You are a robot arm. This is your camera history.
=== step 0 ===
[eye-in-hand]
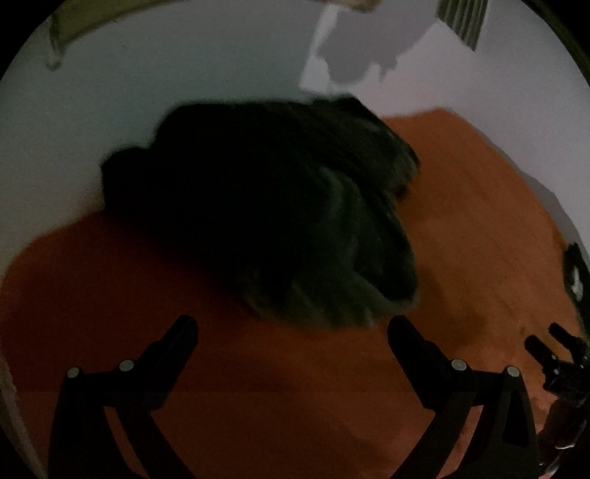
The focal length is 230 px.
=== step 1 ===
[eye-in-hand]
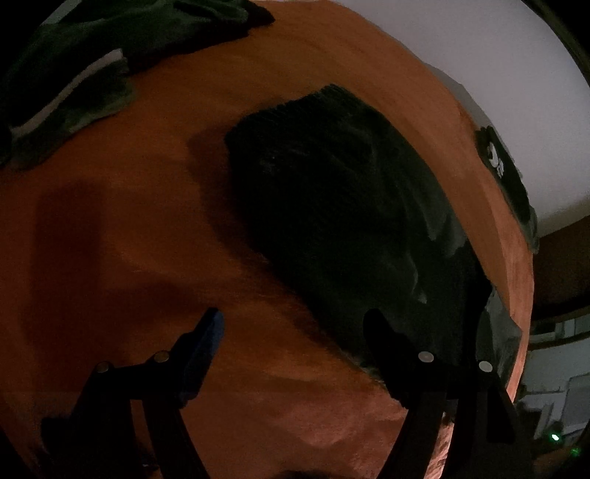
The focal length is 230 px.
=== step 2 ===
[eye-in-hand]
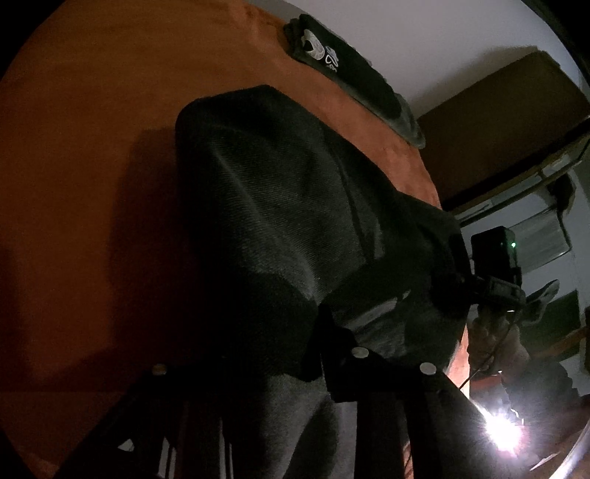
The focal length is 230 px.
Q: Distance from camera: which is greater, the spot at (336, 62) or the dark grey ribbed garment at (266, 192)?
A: Of the spot at (336, 62) and the dark grey ribbed garment at (266, 192), the one farther from the camera is the spot at (336, 62).
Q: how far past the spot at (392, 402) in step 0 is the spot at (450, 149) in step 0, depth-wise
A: The depth gap between the spot at (392, 402) in step 0 and the farther spot at (450, 149) in step 0 is 330 millimeters.
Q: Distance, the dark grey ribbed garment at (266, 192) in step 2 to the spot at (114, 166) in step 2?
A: The distance separating the dark grey ribbed garment at (266, 192) in step 2 and the spot at (114, 166) in step 2 is roughly 132 millimeters.
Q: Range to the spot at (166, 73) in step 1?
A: The distance from the camera to the spot at (166, 73) in step 1 is 164 millimeters.
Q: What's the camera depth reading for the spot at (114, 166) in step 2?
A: The distance from the camera to the spot at (114, 166) in step 2 is 134 millimeters.
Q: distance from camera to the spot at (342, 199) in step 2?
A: The camera is separated from the spot at (342, 199) in step 2 by 178 millimeters.
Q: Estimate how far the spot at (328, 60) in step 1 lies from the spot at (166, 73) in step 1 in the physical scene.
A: The straight-line distance between the spot at (166, 73) in step 1 and the spot at (328, 60) in step 1 is 254 millimeters.
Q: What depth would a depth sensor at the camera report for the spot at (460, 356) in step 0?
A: Measured from the camera, the spot at (460, 356) in step 0 is 241 millimeters away.
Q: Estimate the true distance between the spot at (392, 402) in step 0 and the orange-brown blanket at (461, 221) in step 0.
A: The vector from the spot at (392, 402) in step 0 to the orange-brown blanket at (461, 221) in step 0 has a length of 384 millimeters.
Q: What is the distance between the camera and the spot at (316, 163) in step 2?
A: The estimated depth of the spot at (316, 163) in step 2 from the camera is 168 millimeters.
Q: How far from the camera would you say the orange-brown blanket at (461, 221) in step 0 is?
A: Along the camera's viewing axis, the orange-brown blanket at (461, 221) in step 0 is 386 millimeters out.
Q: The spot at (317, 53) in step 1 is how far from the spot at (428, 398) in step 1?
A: Taking depth into account, the spot at (428, 398) in step 1 and the spot at (317, 53) in step 1 are 433 millimeters apart.
